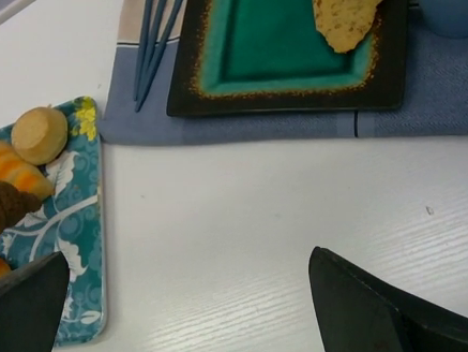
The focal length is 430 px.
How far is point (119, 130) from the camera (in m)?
0.441
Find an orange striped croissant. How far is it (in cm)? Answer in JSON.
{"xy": [1, 167], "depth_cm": 46.1}
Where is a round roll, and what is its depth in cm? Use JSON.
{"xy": [41, 131], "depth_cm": 45.1}
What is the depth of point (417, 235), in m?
0.310
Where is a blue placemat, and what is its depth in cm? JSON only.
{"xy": [456, 96], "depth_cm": 30.8}
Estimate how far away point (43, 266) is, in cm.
12.9
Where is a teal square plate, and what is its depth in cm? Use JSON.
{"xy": [287, 96], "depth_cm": 35.8}
